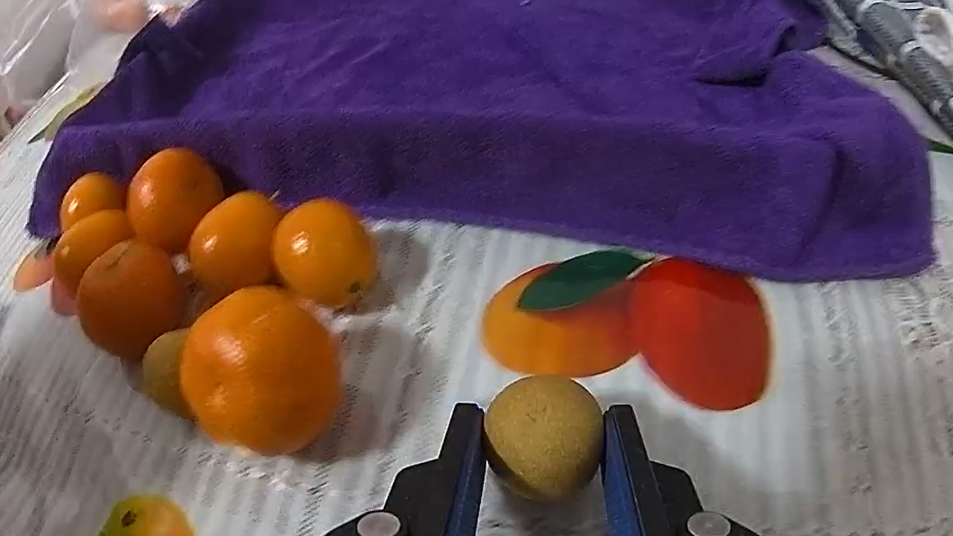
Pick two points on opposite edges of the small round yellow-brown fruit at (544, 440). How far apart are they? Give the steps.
Actual size ~ 2.6 cm
Endpoints: (544, 377), (544, 503)
Size in pixels = 503 - 377 = 126 px
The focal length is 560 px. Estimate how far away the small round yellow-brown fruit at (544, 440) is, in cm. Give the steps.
Distance from the camera = focal length * actual size / size in pixels = 560 * 2.6 / 126 = 11.6 cm
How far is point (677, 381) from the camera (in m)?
0.144
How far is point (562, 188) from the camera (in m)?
0.168
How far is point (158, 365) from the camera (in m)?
0.127
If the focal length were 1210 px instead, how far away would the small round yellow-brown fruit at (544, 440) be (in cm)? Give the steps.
Distance from the camera = focal length * actual size / size in pixels = 1210 * 2.6 / 126 = 25.0 cm
